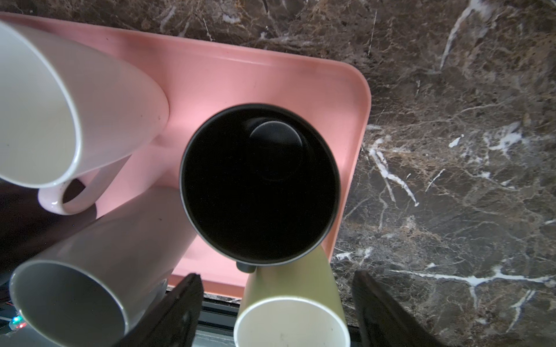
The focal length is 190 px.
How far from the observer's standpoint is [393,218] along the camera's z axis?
21.8cm

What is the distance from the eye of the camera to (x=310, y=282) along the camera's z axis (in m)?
0.139

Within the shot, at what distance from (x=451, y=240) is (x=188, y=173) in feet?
0.921

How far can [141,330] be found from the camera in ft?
0.199

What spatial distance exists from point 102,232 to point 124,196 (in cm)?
10.2

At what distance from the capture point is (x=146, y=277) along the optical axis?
145mm

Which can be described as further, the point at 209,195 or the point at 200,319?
the point at 200,319

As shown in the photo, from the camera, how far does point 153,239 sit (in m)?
0.161

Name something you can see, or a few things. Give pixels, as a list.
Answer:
- black cup [259,186]

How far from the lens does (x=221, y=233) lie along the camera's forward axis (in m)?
0.126

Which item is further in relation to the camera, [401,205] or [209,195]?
[401,205]

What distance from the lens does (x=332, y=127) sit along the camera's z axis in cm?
18.9

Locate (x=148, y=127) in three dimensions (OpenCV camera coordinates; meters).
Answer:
(-0.107, -0.035, 0.161)

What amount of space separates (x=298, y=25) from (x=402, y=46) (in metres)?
0.092

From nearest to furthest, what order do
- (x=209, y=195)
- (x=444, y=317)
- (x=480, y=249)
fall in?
(x=209, y=195) < (x=480, y=249) < (x=444, y=317)

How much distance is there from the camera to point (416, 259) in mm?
232

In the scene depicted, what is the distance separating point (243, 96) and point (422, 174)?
195 mm

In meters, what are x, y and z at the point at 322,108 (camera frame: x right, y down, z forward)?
(0.042, -0.056, 0.185)
